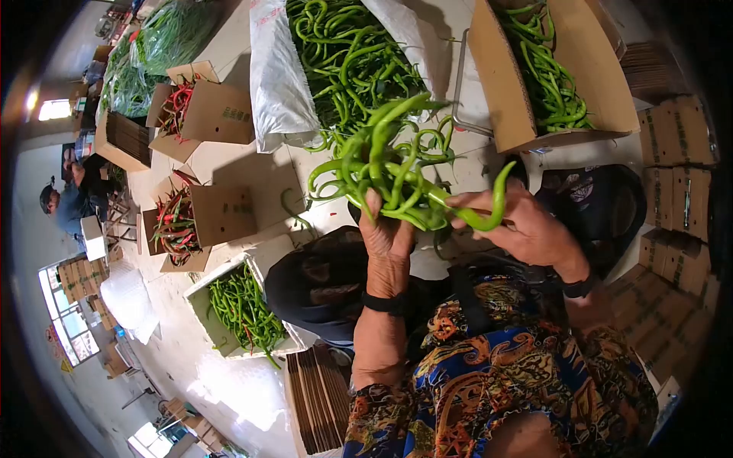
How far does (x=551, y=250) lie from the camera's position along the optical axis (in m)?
0.181

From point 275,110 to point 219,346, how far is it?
96.1 centimetres

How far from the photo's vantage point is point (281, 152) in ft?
2.532

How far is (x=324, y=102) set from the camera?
26.09 inches

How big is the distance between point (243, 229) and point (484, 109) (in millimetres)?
864

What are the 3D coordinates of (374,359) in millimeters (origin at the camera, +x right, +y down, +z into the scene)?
(8, 210, 314)

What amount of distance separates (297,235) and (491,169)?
68.6 cm

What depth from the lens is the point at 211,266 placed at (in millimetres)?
970

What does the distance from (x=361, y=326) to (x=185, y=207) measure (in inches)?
24.60

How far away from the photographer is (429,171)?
69.1cm

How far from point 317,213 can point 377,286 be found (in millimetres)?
520

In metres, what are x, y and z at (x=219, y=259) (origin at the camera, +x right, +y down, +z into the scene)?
(-0.717, 0.179, 0.947)

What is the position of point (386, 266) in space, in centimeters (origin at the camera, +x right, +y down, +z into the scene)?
(2.4, 6.2, 32.5)

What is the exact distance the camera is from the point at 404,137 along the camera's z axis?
668 millimetres

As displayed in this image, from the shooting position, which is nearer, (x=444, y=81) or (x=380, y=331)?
(x=380, y=331)

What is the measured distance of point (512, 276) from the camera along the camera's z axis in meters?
0.382

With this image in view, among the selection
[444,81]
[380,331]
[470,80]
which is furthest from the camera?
[444,81]

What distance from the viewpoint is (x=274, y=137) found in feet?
2.084

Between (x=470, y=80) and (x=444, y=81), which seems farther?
(x=444, y=81)

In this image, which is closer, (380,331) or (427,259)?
(380,331)

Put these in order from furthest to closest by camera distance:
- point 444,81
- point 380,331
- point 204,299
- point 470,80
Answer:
1. point 204,299
2. point 444,81
3. point 470,80
4. point 380,331

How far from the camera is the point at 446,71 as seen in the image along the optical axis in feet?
1.997

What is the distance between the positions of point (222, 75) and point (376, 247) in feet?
3.549
